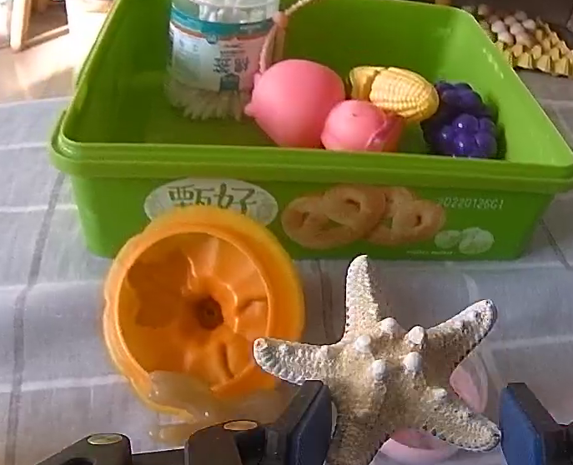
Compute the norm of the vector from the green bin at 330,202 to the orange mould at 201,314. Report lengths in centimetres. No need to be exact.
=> approximately 8 cm
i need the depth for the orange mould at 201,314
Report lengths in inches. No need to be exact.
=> approximately 10 in
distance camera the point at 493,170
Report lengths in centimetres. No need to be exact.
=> approximately 27 cm
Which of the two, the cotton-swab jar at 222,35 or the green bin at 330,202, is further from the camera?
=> the cotton-swab jar
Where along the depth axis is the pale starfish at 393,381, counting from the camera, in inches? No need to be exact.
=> approximately 6 in
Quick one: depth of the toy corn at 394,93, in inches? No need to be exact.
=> approximately 14 in
